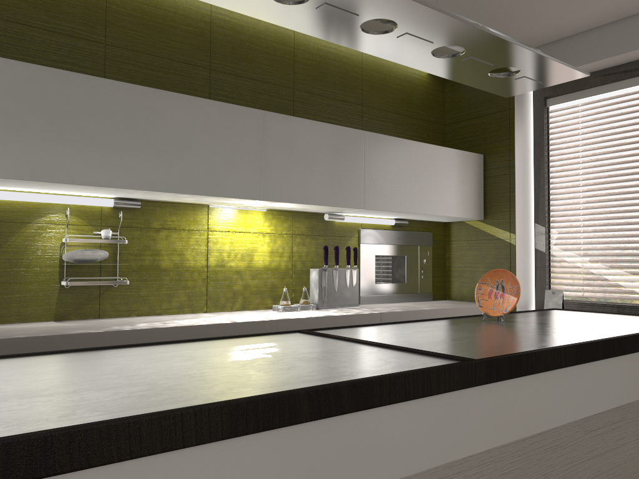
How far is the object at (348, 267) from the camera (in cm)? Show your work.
Endpoints: (348, 246), (348, 288)
Actual size ≈ 24.0 cm
Apparent size = 288 − 246 = 42 px
Focal length ≈ 550 px
Distance from the camera = focal length × actual size / apparent size = 550 × 24.0 / 42 = 314.3 cm
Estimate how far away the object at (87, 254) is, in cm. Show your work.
Endpoints: (65, 253), (108, 255)
Actual size ≈ 18.4 cm
Apparent size = √((108 − 65)² + (255 − 253)²) = 43 px
Distance from the camera = focal length × actual size / apparent size = 550 × 18.4 / 43 = 235.3 cm
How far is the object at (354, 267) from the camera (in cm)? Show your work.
Endpoints: (354, 247), (355, 285)
Actual size ≈ 22.0 cm
Apparent size = √((355 − 354)² + (285 − 247)²) = 38 px
Distance from the camera = focal length × actual size / apparent size = 550 × 22.0 / 38 = 318.4 cm
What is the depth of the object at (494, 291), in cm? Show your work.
Endpoints: (502, 269), (502, 320)
Actual size ≈ 19.3 cm
Apparent size = 320 − 269 = 51 px
Distance from the camera = focal length × actual size / apparent size = 550 × 19.3 / 51 = 208.1 cm
